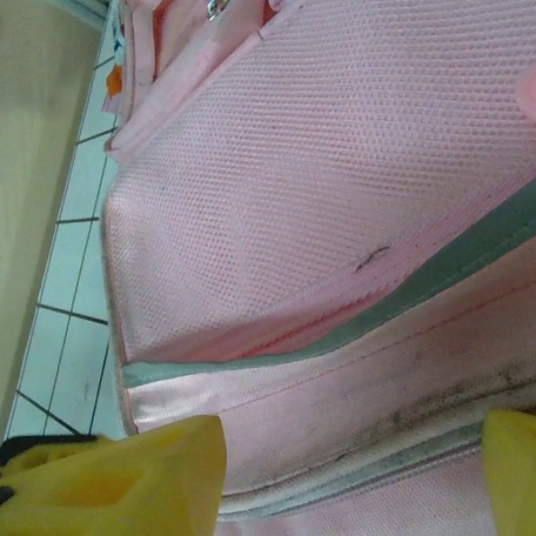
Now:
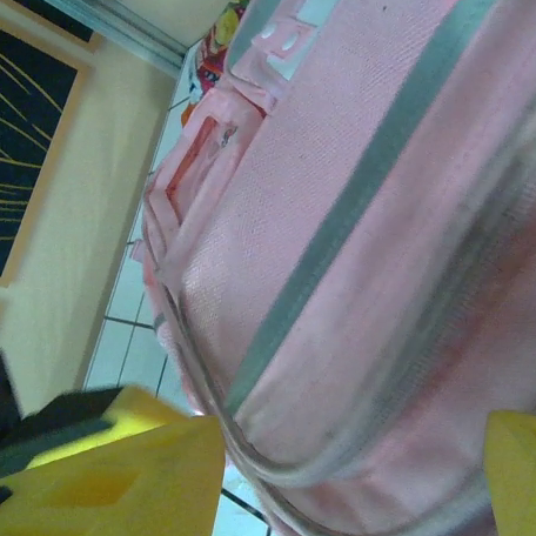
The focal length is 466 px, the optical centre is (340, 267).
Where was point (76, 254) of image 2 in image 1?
[0, 234]
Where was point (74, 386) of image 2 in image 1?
[11, 376]
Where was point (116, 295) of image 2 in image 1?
[49, 279]
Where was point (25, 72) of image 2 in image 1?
out of view
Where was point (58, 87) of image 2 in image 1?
out of view
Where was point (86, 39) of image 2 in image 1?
out of view
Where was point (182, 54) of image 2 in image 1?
[106, 2]
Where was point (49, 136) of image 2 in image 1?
out of view
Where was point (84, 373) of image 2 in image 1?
[20, 363]
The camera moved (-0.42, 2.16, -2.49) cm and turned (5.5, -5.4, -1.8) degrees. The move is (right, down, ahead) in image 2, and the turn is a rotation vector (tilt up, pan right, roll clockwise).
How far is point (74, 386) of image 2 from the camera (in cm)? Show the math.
Same point in image 1: (11, 376)
Lens distortion: small
With the camera's turn undone = (11, 376) rotated by (-5.5, 5.4, 1.8) degrees = (62, 407)
Disparity in y = 407 - 386 = 21 px
Pixels from centre = 407 - 267 = 140 px
Depth = (focal length * move down - pixels from centre * move ahead) / disparity = (466 * 2.16 - 140 * (-2.49)) / 21 = (1006.56 - (-348.6)) / 21 = 1355.16 / 21 = 64.5 cm
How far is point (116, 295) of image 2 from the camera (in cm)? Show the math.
Same point in image 1: (49, 279)
Lens distortion: small
With the camera's turn undone = (49, 279) rotated by (-5.5, 5.4, 1.8) degrees = (104, 314)
Disparity in y = 314 - 295 = 19 px
Pixels from centre = 314 - 267 = 47 px
Depth = (focal length * move down - pixels from centre * move ahead) / disparity = (466 * 2.16 - 47 * (-2.49)) / 19 = (1006.56 - (-117.03)) / 19 = 1123.59 / 19 = 59.1 cm
